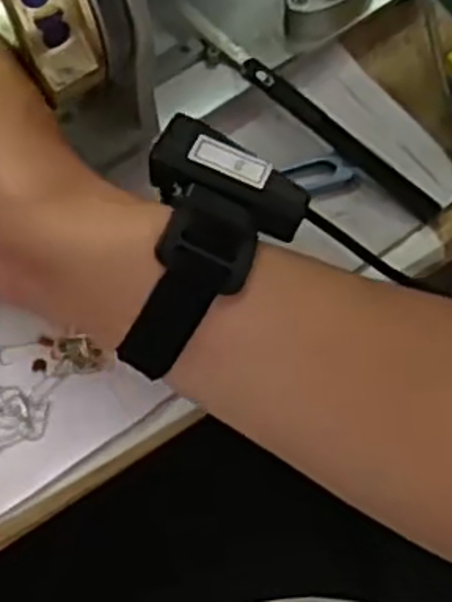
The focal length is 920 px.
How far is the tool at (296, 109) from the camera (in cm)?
49.1
